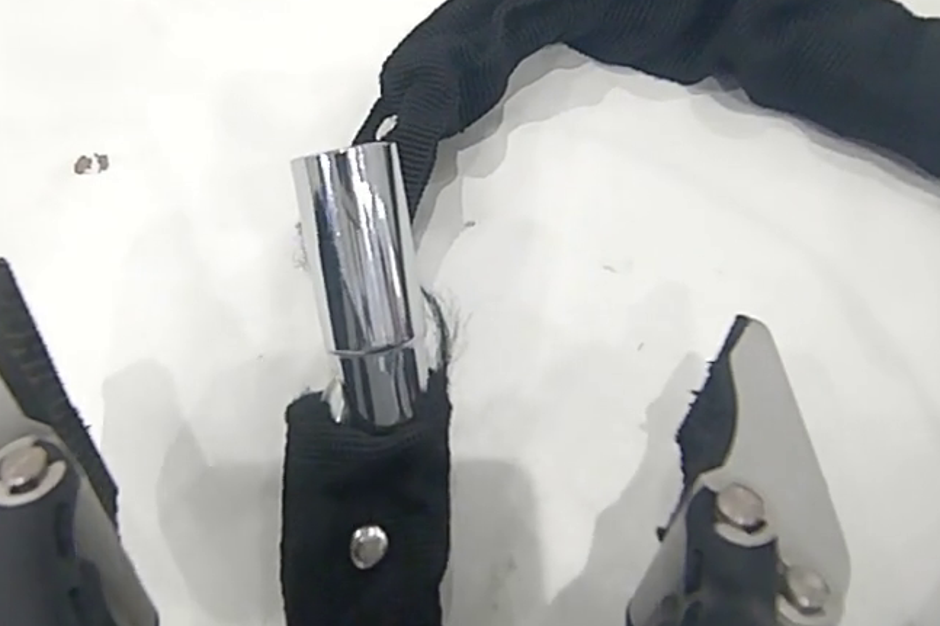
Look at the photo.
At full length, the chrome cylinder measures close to 5 cm.
